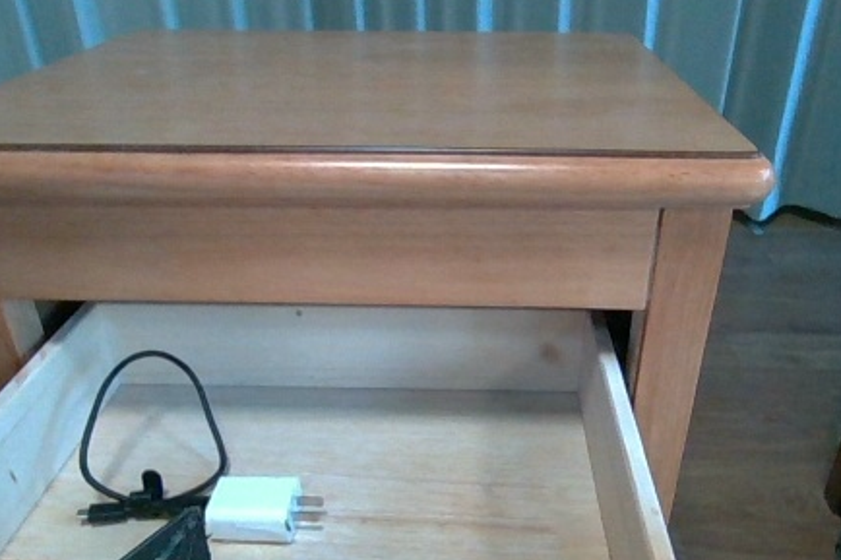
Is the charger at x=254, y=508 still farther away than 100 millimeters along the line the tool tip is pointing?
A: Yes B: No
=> A: Yes
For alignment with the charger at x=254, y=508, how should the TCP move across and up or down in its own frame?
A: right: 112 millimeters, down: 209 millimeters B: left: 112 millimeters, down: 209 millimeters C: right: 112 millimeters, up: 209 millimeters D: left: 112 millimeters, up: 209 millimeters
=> B: left: 112 millimeters, down: 209 millimeters
